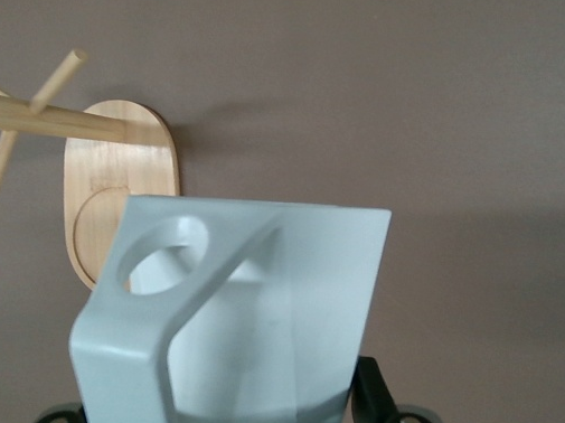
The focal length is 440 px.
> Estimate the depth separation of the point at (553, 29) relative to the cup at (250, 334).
24.4 cm
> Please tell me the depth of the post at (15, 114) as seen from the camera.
31.0 cm
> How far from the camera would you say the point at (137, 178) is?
45.5 cm
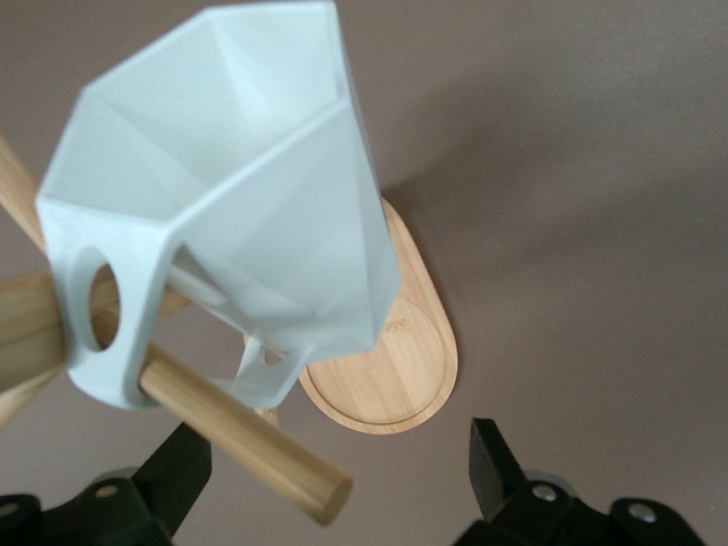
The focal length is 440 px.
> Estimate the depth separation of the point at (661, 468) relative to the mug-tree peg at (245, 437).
26.9 cm
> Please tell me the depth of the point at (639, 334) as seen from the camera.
33.4 cm
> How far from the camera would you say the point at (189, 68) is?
11.7 cm
